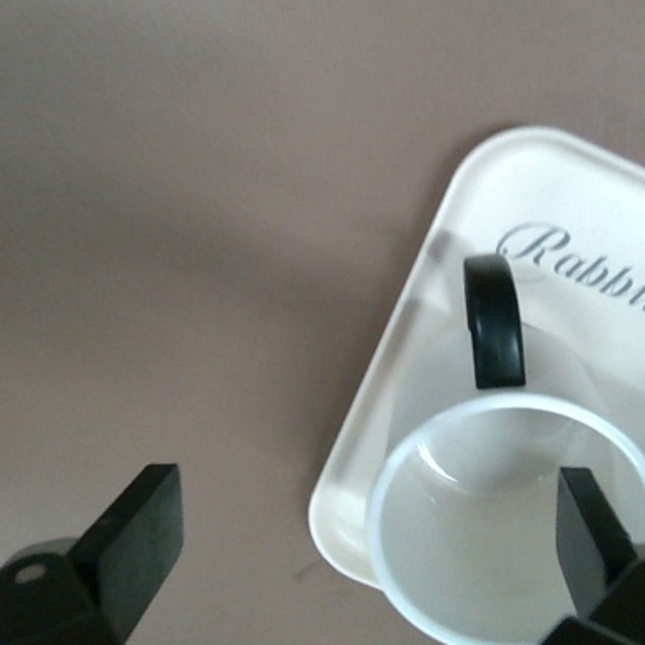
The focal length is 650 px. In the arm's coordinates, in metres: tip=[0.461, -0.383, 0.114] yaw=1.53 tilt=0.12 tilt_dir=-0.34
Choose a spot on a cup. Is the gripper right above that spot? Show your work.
Cup: pixel (498, 405)
Going straight down, the gripper lands at: (395, 345)
Offset right in the picture ≈ 0.037 m
Offset up in the picture ≈ 0.010 m (measured parallel to the ground, though from here the point appears below the landing spot)
Picture right, in the arm's axes = (cos(yaw), sin(yaw)) = (cos(1.53), sin(1.53)) = (0.041, 0.999)
Picture up, in the arm's axes = (-sin(yaw), cos(yaw)) = (-0.999, 0.041)
Move = offset right × picture right + offset up × picture up = 0.037 × (0.041, 0.999) + 0.010 × (-0.999, 0.041) = (-0.008, 0.037) m
Goal = tip + move = (0.461, -0.383) + (-0.008, 0.037) = (0.453, -0.346) m
Distance to move = √((-0.008)² + 0.037²) = 0.038 m
Lined up (within 0.02 m)? 0.038 ≥ 0.02, so no
